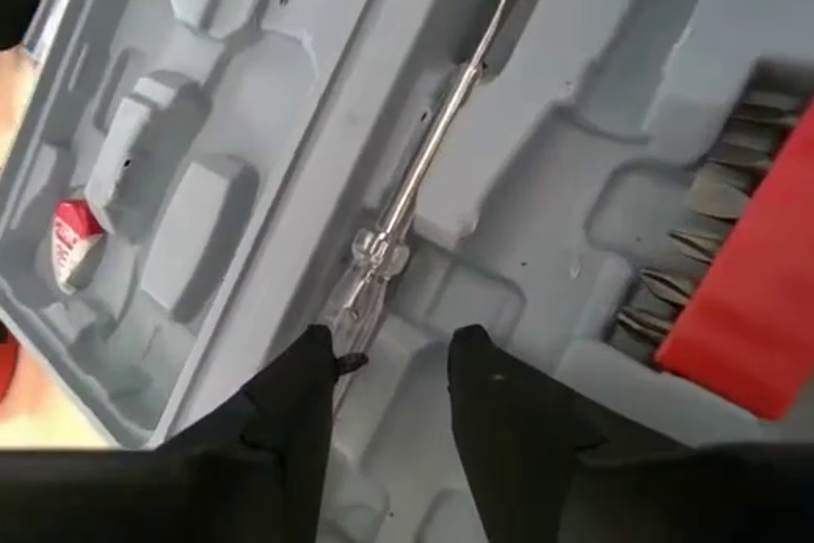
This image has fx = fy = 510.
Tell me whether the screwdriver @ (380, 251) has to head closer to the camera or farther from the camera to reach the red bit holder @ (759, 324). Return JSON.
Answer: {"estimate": "closer"}
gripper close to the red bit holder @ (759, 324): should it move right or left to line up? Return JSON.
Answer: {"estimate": "right"}
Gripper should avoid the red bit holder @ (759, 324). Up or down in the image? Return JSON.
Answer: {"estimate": "down"}
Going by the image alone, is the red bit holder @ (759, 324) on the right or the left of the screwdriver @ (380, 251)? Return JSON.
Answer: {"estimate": "right"}
